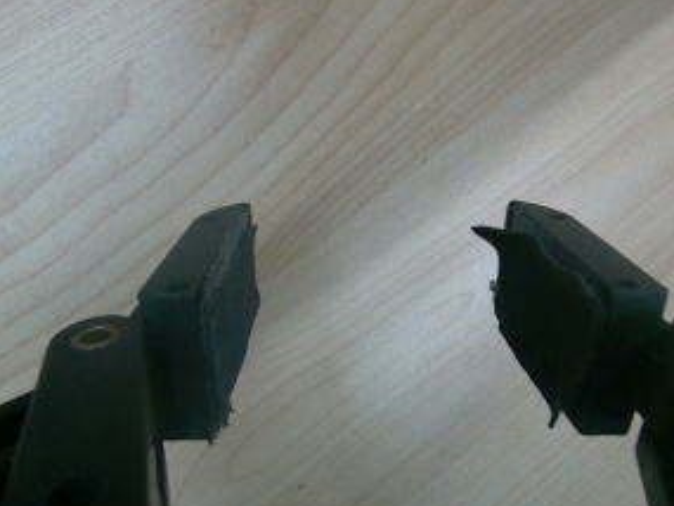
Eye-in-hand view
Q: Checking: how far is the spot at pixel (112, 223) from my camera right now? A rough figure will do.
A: ~17cm.
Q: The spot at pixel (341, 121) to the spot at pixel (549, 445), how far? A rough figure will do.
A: ~14cm.
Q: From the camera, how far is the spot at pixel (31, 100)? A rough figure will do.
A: ~17cm.
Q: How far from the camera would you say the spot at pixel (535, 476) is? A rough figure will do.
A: ~19cm.
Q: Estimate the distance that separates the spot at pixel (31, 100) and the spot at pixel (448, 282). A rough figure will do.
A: ~15cm.
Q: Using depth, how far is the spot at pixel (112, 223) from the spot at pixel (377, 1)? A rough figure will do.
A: ~12cm.
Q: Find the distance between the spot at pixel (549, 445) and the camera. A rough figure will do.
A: ~19cm.
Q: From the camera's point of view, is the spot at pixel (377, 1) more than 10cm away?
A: Yes.
